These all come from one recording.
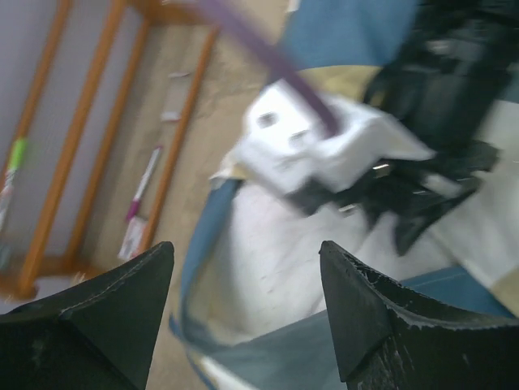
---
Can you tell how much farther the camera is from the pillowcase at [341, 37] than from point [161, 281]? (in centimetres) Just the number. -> 18.7
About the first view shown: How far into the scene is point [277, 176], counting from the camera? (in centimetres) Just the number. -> 12.4
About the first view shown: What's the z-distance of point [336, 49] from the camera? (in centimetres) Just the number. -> 31.8
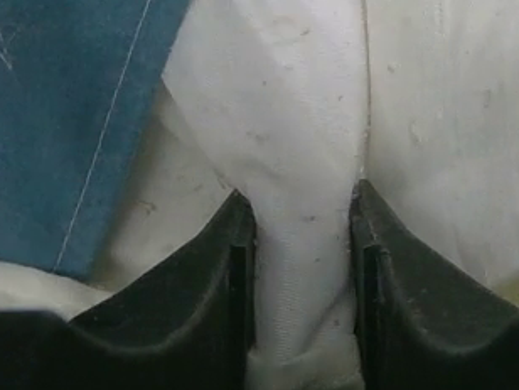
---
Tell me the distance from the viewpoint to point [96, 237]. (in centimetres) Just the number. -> 14.8
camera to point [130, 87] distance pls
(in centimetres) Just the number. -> 13.7
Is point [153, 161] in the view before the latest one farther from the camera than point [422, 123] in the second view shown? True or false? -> true
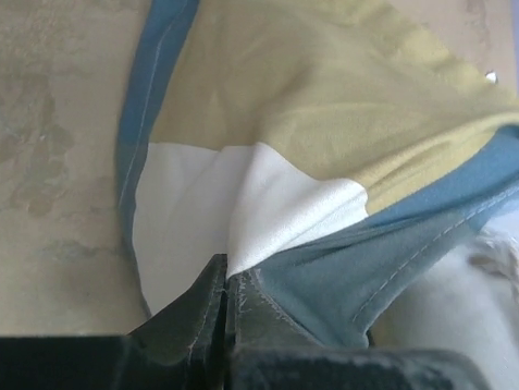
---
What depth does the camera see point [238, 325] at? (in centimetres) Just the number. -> 8.4
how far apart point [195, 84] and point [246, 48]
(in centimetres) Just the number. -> 4.0
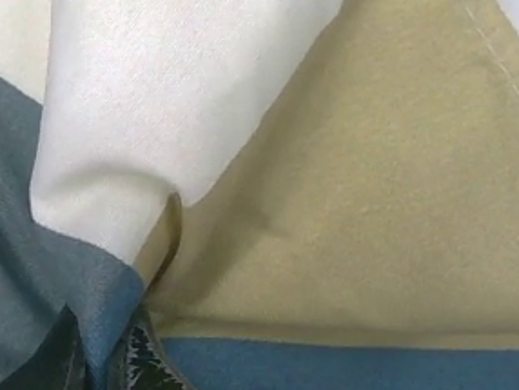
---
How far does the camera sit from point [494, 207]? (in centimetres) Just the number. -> 14.4
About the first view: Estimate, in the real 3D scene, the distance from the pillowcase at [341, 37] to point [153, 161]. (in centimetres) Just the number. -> 36.0
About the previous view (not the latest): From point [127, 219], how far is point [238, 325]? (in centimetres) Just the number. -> 21.5
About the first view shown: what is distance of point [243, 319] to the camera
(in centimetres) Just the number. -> 27.0
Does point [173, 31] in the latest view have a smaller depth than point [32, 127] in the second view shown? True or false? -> true
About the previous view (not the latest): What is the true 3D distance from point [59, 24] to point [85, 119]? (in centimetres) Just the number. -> 6.0
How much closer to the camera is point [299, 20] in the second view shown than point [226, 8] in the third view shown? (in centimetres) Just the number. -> 15.9
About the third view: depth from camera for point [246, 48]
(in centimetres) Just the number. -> 26.0
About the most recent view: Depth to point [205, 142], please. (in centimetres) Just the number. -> 12.7
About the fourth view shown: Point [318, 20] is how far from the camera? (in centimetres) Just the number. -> 13.5
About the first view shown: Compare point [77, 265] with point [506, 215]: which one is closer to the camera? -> point [506, 215]
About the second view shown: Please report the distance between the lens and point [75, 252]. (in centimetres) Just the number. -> 15.1
